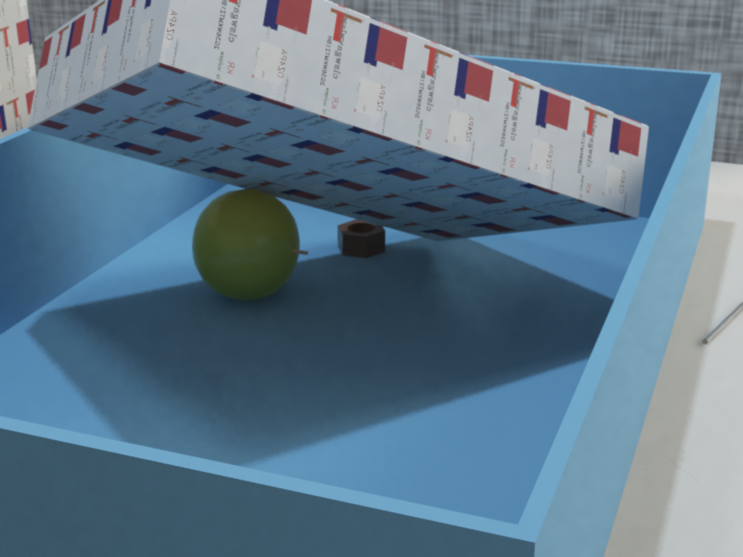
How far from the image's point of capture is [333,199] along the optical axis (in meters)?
0.744

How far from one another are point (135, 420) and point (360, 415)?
0.122 metres

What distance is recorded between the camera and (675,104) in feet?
2.786

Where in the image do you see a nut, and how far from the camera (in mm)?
(361, 239), 814 mm

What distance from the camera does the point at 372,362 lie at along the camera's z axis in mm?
672

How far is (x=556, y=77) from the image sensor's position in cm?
87.4

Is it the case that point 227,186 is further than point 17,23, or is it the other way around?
point 227,186

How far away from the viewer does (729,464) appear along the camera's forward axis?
57.4 cm

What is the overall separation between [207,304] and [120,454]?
1.266 ft

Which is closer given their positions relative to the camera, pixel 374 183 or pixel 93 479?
pixel 93 479

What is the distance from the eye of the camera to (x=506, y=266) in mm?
804

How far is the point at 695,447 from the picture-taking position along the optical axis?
0.589 m

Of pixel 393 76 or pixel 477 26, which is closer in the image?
pixel 393 76

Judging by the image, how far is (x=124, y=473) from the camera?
36.9cm

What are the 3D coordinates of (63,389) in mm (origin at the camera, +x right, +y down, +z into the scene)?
(-176, 63, 645)

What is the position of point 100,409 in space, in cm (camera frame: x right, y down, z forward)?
(-14.9, 7.2, 62.4)

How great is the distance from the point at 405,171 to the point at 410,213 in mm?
113

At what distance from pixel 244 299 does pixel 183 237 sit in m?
0.139
